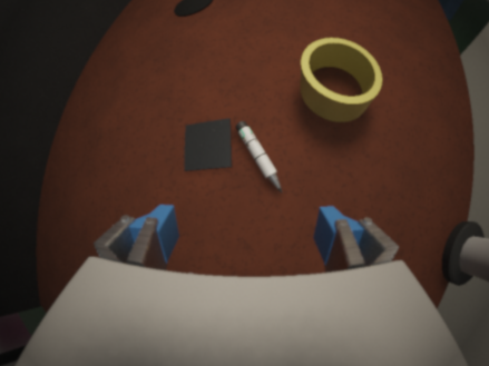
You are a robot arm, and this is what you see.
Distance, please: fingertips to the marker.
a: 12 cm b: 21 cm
a

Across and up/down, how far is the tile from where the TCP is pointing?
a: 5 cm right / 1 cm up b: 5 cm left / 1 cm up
b

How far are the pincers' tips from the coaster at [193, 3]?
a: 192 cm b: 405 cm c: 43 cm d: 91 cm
c

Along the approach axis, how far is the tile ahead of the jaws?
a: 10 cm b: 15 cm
b

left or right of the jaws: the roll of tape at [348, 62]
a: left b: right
b

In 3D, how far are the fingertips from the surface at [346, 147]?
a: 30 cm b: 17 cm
b

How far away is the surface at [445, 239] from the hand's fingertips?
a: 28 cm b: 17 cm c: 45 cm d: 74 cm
a

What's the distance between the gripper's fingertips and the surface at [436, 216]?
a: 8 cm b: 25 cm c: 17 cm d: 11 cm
b

